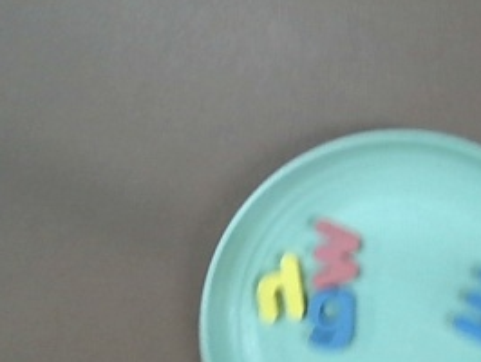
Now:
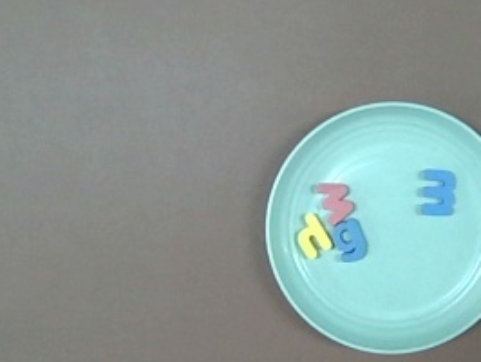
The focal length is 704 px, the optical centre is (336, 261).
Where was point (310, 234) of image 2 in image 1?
[278, 285]
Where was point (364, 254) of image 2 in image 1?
[344, 348]
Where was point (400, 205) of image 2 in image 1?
[426, 300]
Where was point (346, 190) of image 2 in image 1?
[357, 244]
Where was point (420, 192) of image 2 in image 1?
[463, 294]
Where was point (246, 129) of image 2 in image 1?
[250, 95]
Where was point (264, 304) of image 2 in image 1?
[177, 353]
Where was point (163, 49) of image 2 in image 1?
out of view
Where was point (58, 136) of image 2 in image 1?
out of view
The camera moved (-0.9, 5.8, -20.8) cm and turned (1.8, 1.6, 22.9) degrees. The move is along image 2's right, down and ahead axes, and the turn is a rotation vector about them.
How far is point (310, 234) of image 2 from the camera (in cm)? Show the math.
Match in image 1: (278, 285)
Lens distortion: small
Corrected for the turn = (278, 285) rotated by (-1.8, -1.6, -22.9) degrees = (277, 331)
Disparity in y = 331 - 234 = 97 px
Pixels from centre = 331 - 261 = 70 px
Depth = (focal length * move down - pixels from centre * move ahead) / disparity = (704 * 5.8 - 70 * (-20.8)) / 97 = (4083.2 - (-1456)) / 97 = 5539.2 / 97 = 57.1 cm
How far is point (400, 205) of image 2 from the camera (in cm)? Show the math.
Match in image 1: (426, 300)
Lens distortion: small
Corrected for the turn = (426, 300) rotated by (-1.8, -1.6, -22.9) degrees = (419, 287)
Disparity in y = 287 - 205 = 82 px
Pixels from centre = 287 - 261 = 26 px
Depth = (focal length * move down - pixels from centre * move ahead) / disparity = (704 * 5.8 - 26 * (-20.8)) / 82 = (4083.2 - (-540.8)) / 82 = 4624 / 82 = 56.4 cm
